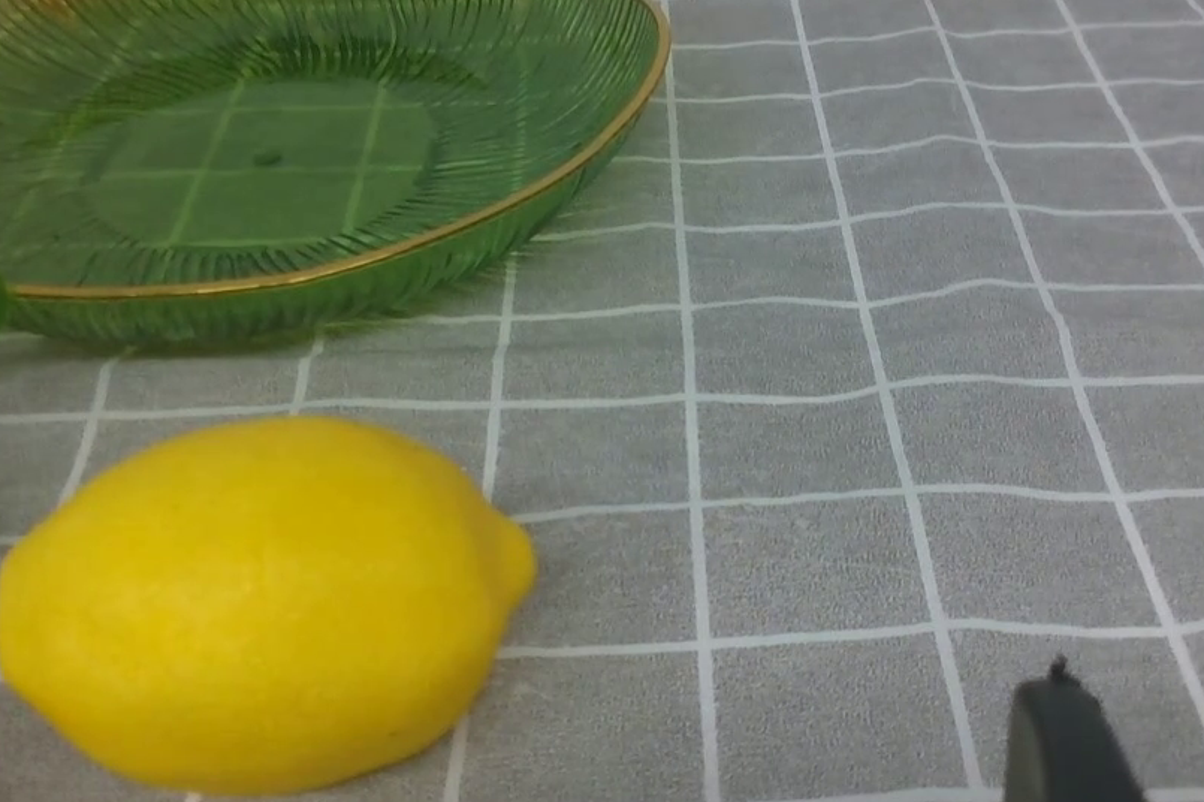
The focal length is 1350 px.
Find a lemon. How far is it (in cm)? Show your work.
Pixel: (255, 602)
Endpoints: (264, 419), (264, 793)
Size in the image = 793 - 419 = 374 px
Physical size ≈ 6.4 cm
Depth = focal length * physical size / size in the image = 1350 * 6.4 / 374 = 23.1 cm
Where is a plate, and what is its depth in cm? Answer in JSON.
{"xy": [228, 115], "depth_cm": 43.8}
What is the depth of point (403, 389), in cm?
33.3
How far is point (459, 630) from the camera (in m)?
0.229
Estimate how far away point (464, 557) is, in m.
0.232
